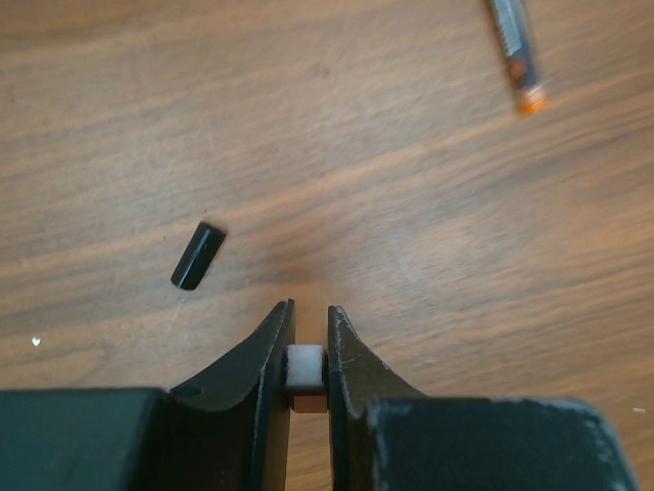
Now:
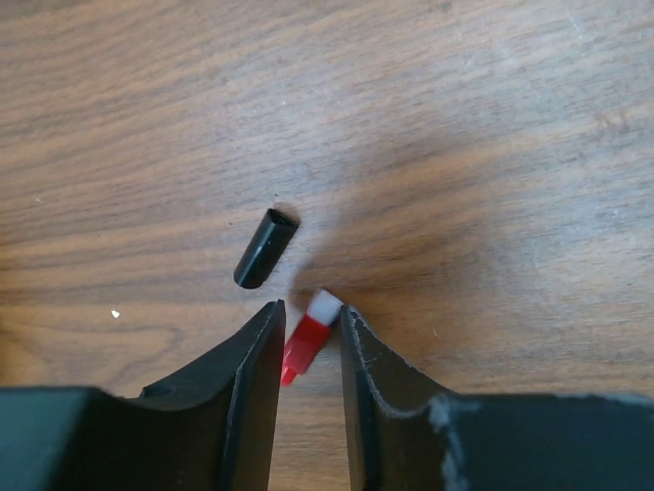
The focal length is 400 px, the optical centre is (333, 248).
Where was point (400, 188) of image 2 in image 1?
[305, 198]
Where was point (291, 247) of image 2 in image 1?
[221, 252]
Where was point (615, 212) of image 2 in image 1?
[445, 204]
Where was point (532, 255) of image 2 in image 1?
[401, 238]
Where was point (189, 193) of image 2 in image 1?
[124, 214]
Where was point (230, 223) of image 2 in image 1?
[164, 237]
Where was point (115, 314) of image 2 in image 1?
[36, 341]
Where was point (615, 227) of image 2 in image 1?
[448, 214]
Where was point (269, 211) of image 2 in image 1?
[201, 223]
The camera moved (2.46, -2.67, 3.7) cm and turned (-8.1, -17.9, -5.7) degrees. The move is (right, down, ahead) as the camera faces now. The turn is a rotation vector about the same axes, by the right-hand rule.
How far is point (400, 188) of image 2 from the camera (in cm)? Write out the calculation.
Same point in image 1: (305, 198)
Lens distortion: small
Without the rotation = (305, 198) rotated by (8.1, 17.9, 5.7) degrees = (442, 140)
Disparity in y = 140 - 188 = -48 px
Pixels from centre = 140 - 248 = -108 px
Depth = (focal length * move down - pixels from centre * move ahead) / disparity = (400 * (-2.67) - (-108) * 3.7) / (-48) = (-1068 - (-399.6)) / (-48) = -668.4 / (-48) = 13.9 cm
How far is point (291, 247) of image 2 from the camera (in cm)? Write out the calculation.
Same point in image 1: (221, 252)
Lens distortion: small
Without the rotation = (221, 252) rotated by (8.1, 17.9, 5.7) degrees = (351, 191)
Disparity in x = 351 - 291 = 60 px
Pixels from centre = 351 - 333 = 18 px
Depth = (focal length * move right - pixels from centre * move ahead) / disparity = (400 * 2.46 - 18 * 3.7) / 60 = (984 - 66.6) / 60 = 917.4 / 60 = 15.3 cm
